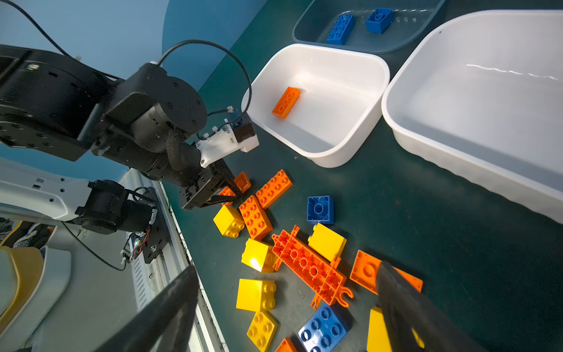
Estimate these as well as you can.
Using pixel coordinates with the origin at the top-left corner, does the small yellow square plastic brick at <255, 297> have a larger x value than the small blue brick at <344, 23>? no
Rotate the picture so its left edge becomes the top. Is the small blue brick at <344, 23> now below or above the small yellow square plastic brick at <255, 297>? below
